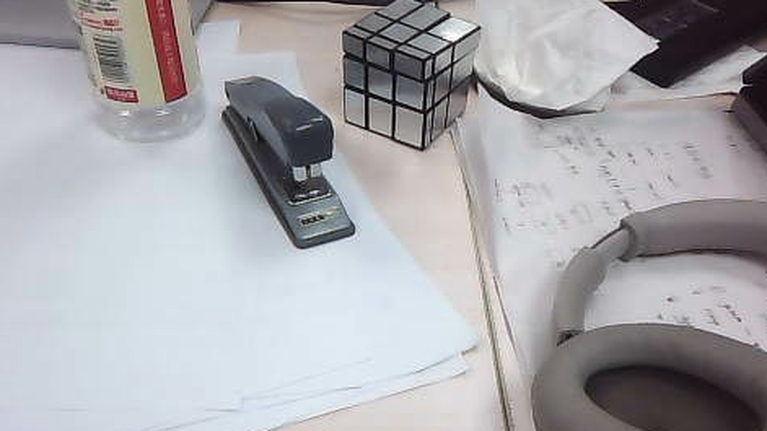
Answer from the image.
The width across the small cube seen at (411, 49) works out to 8 cm.
